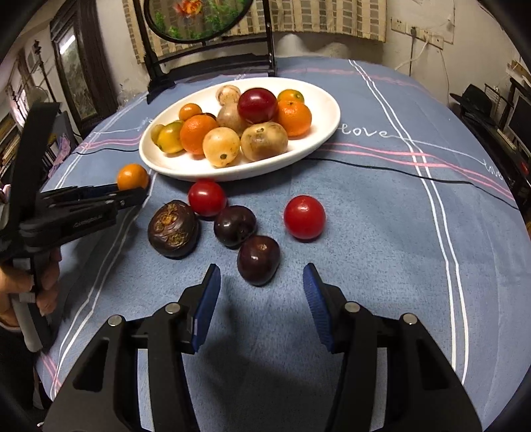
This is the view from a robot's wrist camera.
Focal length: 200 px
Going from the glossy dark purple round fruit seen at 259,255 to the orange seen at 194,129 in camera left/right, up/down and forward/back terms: 2.7 in left, 4.4 in up and 2.7 in forward.
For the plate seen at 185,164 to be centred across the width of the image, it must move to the right.
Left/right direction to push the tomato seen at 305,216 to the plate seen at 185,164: left.
